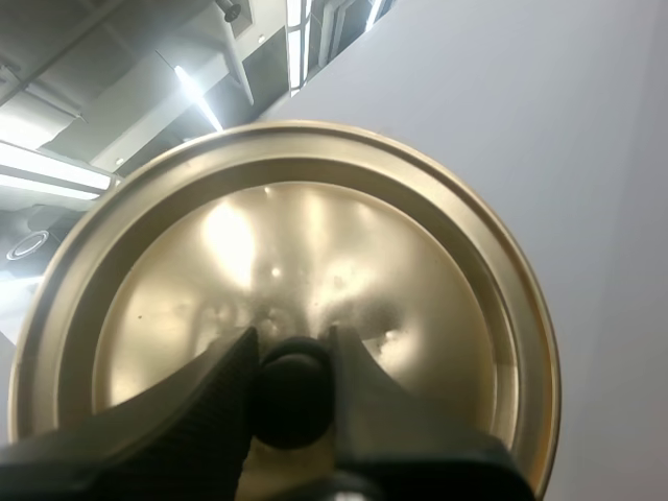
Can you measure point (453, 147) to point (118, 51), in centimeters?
233.9 cm

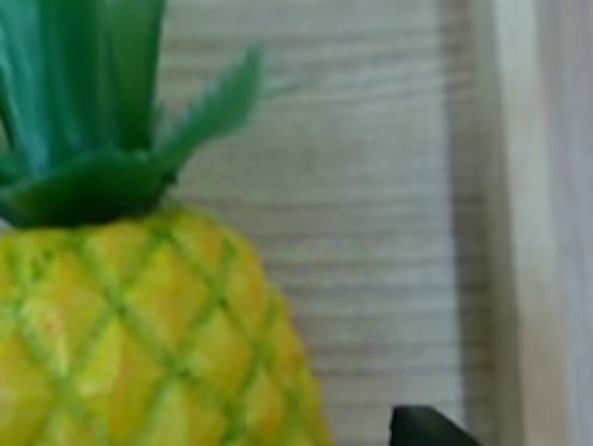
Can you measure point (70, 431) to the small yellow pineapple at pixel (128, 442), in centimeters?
0.7 cm

